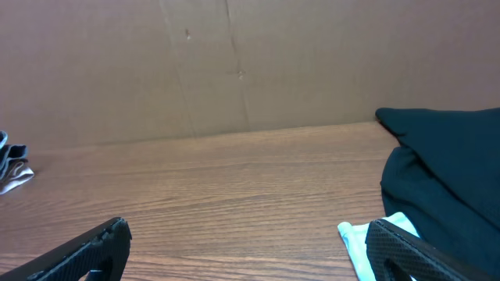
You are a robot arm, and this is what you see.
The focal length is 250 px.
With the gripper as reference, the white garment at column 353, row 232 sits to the right.
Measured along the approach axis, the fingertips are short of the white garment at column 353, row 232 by 6 inches.
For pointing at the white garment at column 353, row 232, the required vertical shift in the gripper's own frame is down.
